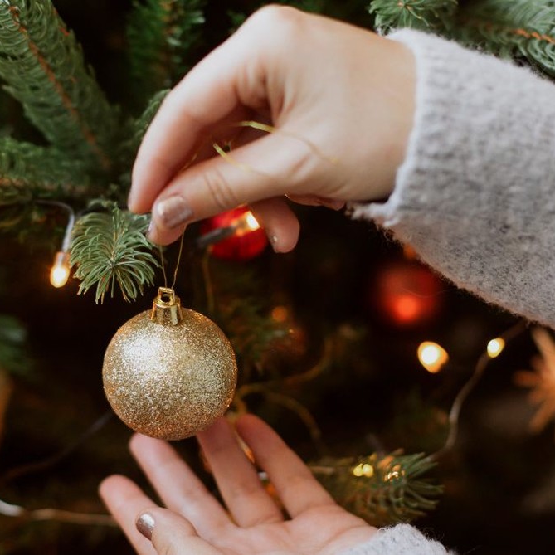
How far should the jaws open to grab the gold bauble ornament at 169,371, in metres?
The gold bauble ornament at 169,371: about 0.062 m.
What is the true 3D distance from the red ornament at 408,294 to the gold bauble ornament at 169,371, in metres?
Roughly 0.271 m.
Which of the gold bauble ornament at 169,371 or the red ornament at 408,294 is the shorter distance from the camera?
the gold bauble ornament
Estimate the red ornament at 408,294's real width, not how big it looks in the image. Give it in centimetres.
Around 5.0 cm across.
